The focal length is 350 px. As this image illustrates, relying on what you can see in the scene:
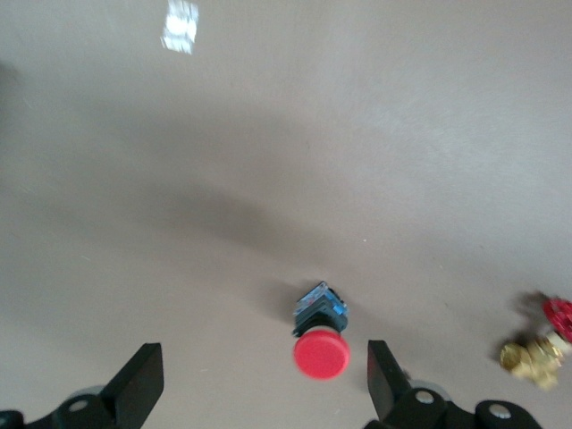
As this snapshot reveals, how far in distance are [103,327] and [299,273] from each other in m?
0.199

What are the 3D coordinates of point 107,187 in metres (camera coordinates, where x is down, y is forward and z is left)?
(-0.026, 0.292, 0.153)

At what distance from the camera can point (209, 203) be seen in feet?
0.947

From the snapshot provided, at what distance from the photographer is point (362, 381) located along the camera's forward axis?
323 millimetres

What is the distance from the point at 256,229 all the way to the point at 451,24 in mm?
208

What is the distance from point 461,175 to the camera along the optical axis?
26.7 centimetres

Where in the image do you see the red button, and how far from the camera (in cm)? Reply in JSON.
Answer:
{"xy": [322, 354], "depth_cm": 23.5}

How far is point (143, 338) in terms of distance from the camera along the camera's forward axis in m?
0.330

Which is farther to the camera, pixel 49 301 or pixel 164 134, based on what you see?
pixel 49 301

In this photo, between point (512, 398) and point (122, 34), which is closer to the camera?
point (122, 34)

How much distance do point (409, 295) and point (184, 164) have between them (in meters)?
0.219

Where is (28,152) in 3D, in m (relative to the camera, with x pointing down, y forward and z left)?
(-0.056, 0.289, 0.220)

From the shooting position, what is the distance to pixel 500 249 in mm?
280

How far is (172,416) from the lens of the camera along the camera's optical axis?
35.3cm

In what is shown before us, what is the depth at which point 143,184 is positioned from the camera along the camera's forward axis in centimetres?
28.9

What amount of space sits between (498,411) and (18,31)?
37.1 centimetres

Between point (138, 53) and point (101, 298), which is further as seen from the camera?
point (101, 298)

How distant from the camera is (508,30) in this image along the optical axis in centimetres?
23.8
